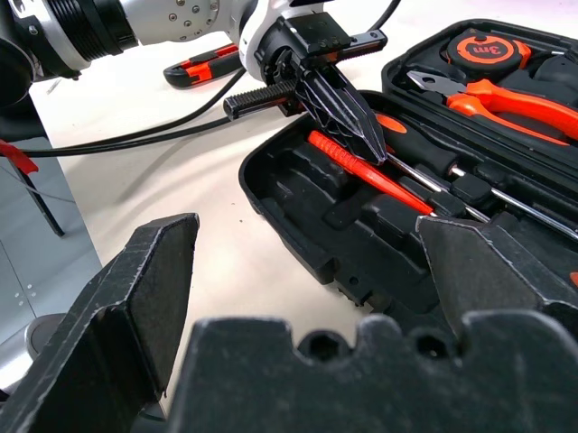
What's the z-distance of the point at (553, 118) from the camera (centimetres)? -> 24.2 cm
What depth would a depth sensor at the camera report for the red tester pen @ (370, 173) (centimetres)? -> 23.4 cm
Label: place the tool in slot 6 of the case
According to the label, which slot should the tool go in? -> Slot 6
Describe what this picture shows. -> A robot arm with a black gripper reaches into an open black toolkit case on a pale table, with orange-handled pliers and other tools in the case and a red and black cutter lying nearby.
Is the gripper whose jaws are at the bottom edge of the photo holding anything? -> No, there is nothing between its jaws.
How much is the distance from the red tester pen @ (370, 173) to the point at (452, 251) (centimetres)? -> 15.2 cm
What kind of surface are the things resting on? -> A pale, light-coloured tabletop
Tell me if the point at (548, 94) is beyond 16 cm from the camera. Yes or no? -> yes
